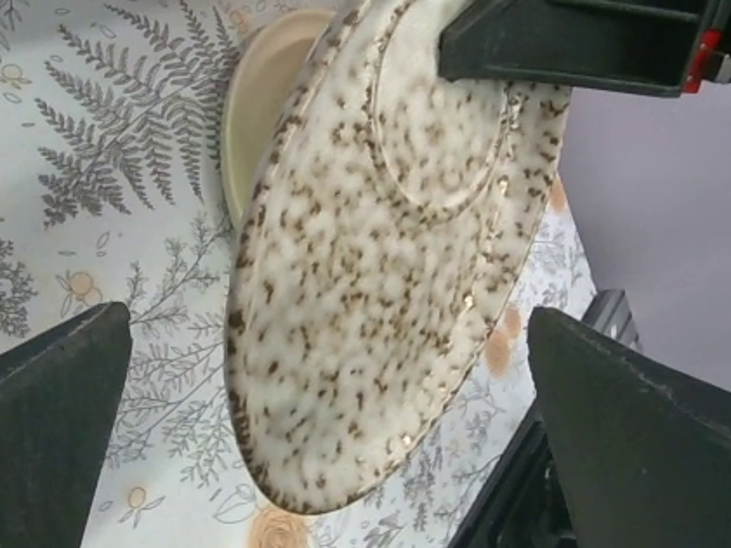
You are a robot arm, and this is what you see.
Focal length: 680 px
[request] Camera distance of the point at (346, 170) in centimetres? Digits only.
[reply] 16.4
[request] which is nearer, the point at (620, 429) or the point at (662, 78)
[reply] point at (620, 429)
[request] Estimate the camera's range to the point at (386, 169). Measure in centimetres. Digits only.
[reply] 17.5
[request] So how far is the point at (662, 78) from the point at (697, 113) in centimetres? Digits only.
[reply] 50.8
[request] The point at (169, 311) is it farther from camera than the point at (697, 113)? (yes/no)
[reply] No.
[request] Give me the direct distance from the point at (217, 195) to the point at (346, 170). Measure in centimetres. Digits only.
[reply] 19.4
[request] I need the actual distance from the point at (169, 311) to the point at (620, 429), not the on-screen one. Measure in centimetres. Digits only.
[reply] 24.5
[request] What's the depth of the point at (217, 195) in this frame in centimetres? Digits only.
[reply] 34.4
